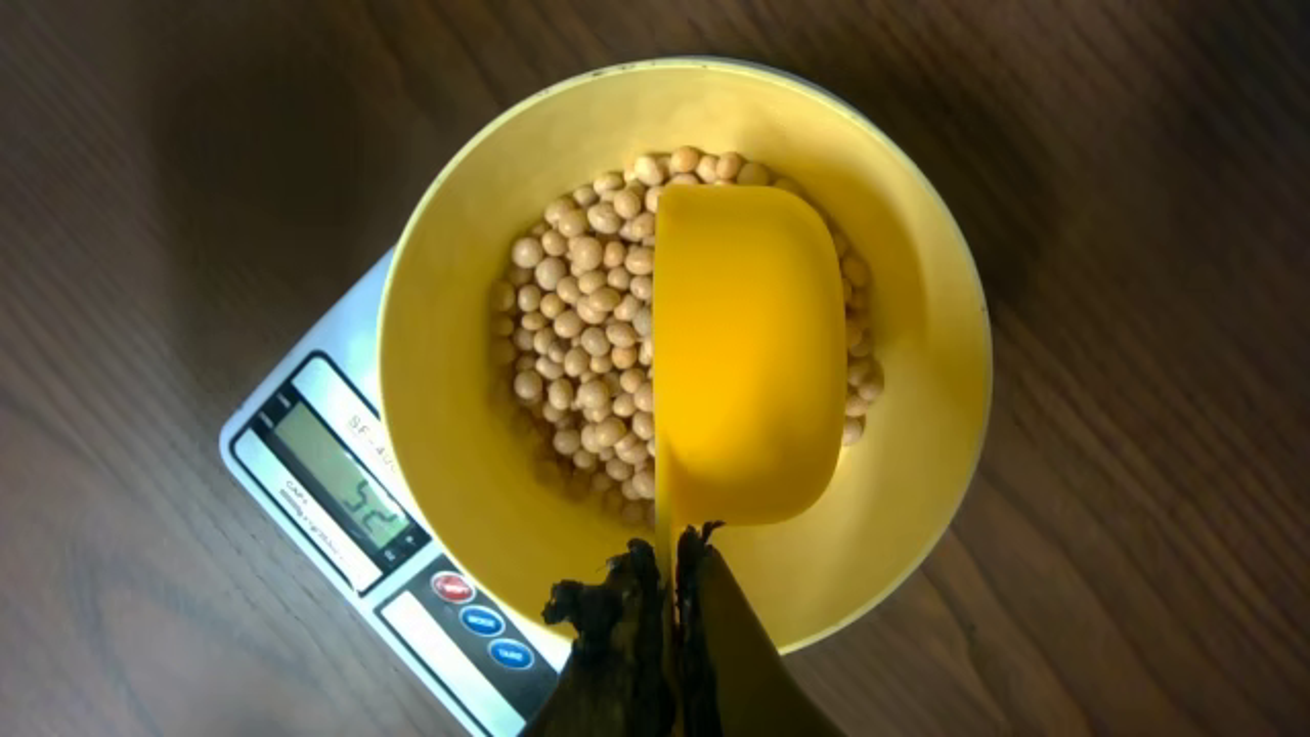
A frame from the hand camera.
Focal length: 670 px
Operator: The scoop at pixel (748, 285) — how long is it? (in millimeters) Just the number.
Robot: 58
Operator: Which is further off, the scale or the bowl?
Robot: scale
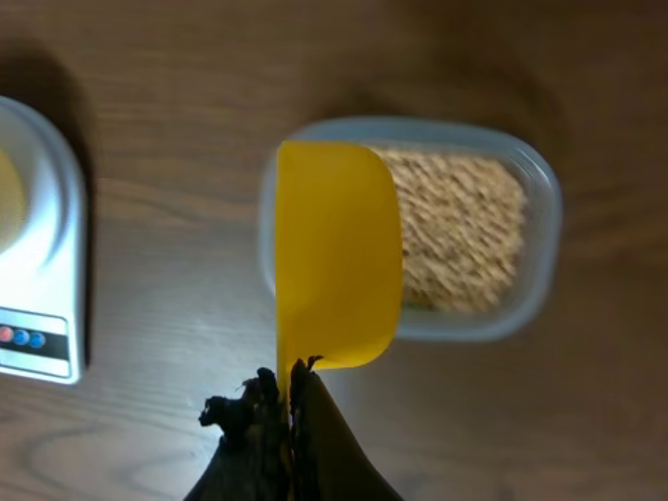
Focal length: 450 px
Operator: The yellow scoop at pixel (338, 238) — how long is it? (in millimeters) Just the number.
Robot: 56
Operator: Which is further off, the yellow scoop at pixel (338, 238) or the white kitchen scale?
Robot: white kitchen scale
